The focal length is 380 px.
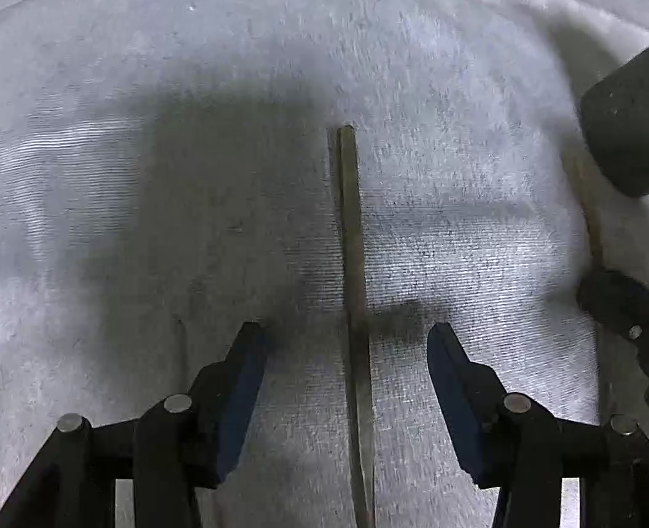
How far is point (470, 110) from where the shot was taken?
15.3 cm

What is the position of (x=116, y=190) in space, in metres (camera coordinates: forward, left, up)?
(0.127, 0.080, 0.026)

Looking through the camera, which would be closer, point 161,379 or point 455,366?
point 455,366

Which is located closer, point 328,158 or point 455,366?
point 455,366

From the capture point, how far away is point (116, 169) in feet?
0.420

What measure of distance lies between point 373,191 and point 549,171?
9.3 cm

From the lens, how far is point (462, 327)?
5.49 inches

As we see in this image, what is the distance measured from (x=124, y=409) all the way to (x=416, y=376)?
0.359 ft

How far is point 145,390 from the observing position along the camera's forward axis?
120 millimetres

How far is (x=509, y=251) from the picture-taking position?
146mm

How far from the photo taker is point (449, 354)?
10.2 centimetres

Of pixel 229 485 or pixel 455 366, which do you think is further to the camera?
pixel 229 485

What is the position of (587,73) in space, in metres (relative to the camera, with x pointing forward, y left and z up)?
(0.174, -0.167, 0.118)

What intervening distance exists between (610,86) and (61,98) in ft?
0.891

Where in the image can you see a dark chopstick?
(354,256)

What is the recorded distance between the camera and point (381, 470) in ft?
0.423

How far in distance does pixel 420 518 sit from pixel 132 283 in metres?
0.147

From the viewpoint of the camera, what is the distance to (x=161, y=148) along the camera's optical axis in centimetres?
13.2
